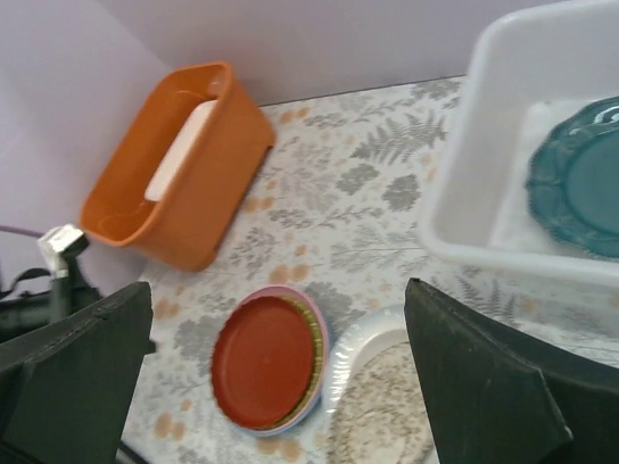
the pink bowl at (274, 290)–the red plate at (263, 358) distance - 96 mm.
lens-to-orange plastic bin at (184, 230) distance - 746 mm.
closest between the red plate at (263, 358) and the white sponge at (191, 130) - The red plate.
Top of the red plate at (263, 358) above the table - 44 mm.
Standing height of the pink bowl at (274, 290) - 48 mm.
